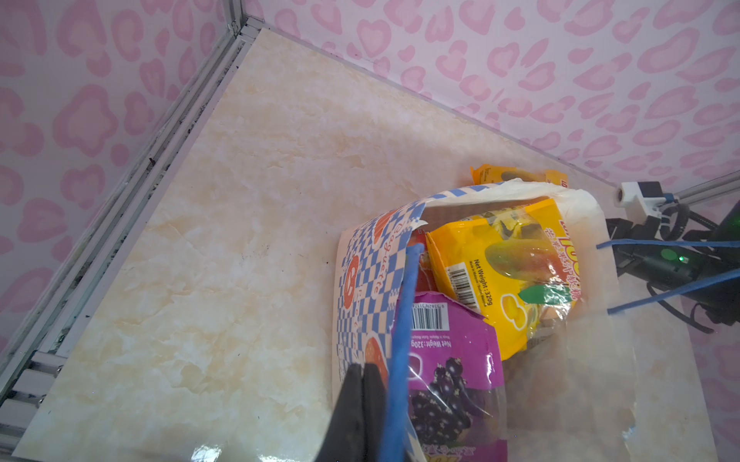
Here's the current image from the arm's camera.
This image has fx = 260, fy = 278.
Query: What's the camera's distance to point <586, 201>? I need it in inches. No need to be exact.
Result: 11 inches.
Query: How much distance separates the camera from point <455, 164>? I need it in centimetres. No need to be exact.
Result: Estimated at 57 centimetres.
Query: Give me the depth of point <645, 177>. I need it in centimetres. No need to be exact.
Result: That's 68 centimetres.
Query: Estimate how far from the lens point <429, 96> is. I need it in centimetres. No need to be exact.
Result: 63 centimetres, roughly.
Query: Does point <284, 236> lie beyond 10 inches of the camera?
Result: Yes.
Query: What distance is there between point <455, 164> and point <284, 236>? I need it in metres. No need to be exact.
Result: approx 0.39 metres
